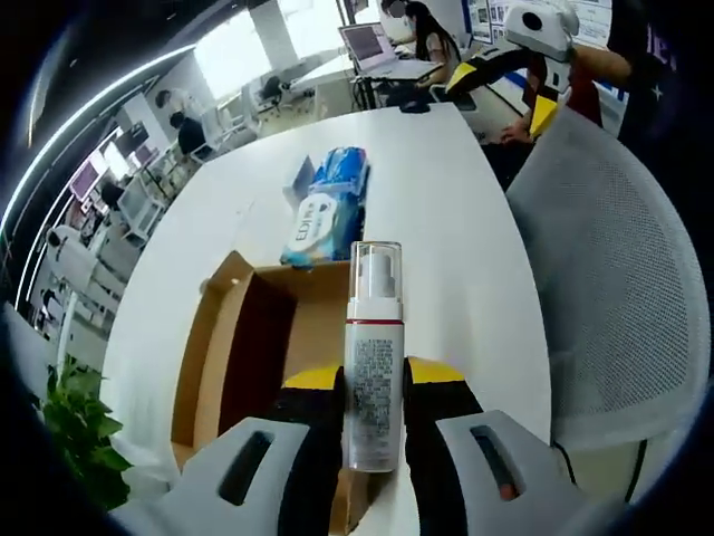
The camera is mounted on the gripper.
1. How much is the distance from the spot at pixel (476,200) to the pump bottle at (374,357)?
Approximately 0.374 meters
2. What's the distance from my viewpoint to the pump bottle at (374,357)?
Approximately 0.099 meters
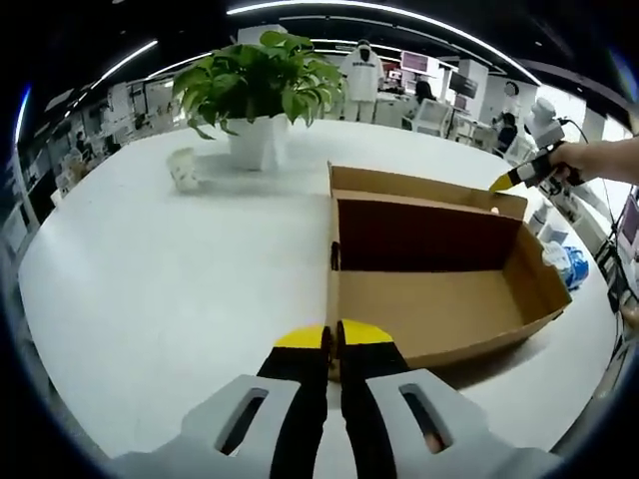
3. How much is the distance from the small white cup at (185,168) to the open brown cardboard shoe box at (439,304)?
Approximately 0.495 meters
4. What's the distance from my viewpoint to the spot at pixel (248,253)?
Approximately 0.266 meters
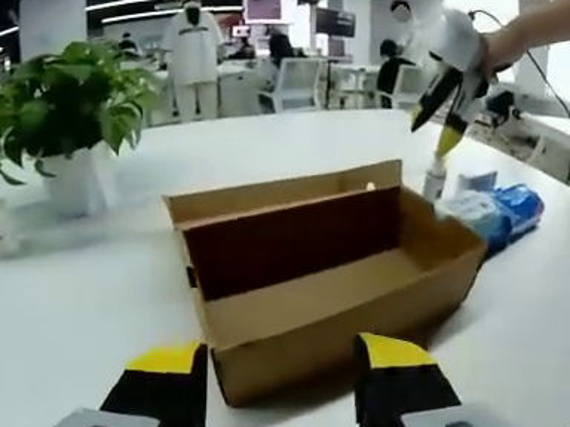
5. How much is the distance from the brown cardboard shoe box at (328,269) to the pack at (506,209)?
Approximately 0.316 meters
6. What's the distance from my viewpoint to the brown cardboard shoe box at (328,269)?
Approximately 0.388 meters
